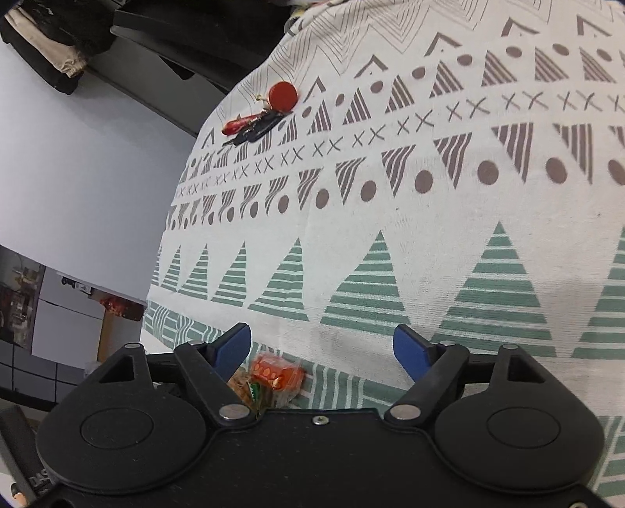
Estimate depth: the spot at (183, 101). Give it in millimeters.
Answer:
1127
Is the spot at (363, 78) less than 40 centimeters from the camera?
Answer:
yes
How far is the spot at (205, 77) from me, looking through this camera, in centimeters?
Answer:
50.4
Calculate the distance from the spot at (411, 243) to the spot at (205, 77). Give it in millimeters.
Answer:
584
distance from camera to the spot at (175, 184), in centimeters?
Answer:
132.7
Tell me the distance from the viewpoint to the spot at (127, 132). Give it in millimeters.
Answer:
1085
